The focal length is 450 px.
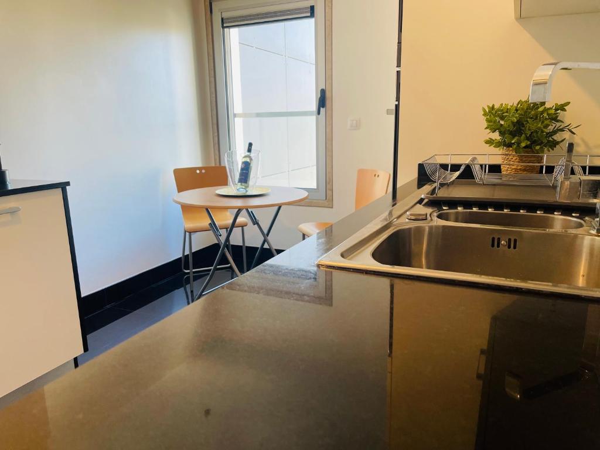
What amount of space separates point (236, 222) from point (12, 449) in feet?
9.59

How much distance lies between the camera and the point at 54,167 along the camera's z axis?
2.70 m

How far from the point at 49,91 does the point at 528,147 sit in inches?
102

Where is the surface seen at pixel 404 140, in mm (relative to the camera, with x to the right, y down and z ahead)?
(514, -415, 2199)

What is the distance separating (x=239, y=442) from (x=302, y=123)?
143 inches

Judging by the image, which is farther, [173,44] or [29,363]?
[173,44]

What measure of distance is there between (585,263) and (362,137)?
8.64 ft

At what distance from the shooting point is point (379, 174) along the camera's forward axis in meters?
2.87

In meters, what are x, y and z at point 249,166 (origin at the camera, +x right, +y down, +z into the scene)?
(-0.33, -0.38, 2.89)

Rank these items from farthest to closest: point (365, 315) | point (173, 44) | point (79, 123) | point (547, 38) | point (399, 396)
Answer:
point (173, 44) > point (79, 123) > point (547, 38) > point (365, 315) > point (399, 396)

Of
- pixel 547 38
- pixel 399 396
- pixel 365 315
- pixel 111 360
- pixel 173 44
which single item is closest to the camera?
pixel 399 396

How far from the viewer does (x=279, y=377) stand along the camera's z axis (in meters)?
0.45

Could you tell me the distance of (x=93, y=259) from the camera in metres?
2.99

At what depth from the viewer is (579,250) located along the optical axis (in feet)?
3.40

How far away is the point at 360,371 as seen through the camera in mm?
461

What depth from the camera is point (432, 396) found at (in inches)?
16.2

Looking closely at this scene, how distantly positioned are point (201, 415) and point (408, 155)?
1993 millimetres

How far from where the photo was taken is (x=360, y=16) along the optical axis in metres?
3.35

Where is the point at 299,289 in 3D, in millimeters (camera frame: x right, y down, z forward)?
(0, 104, 713)

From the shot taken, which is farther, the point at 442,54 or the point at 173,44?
the point at 173,44

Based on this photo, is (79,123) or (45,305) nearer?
(45,305)

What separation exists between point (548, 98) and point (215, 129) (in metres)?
3.43

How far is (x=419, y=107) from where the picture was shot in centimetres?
213
